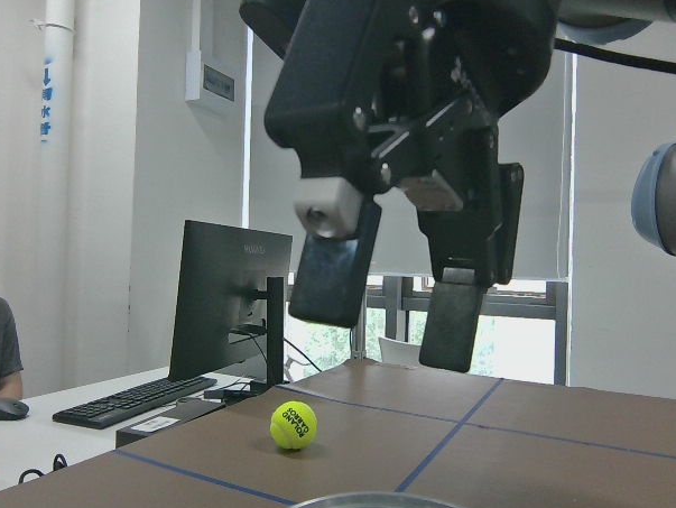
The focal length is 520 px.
Operator: Find the distance between the spot at (256, 306) and the camera. Answer in cm.
Robot: 130.0
Operator: which is deeper the spot at (168, 499) or the spot at (309, 297)
Robot: spot at (168, 499)
Operator: Checking: how far is the spot at (0, 504) from the spot at (256, 306)? Answer in cm.
Robot: 75.6
Operator: what is distance of the spot at (0, 504) to the camera
Answer in cm.
Robot: 57.7
Operator: Next: depth of the spot at (100, 48) minus depth of the spot at (267, 36). Answer in cm.
Robot: 220.1
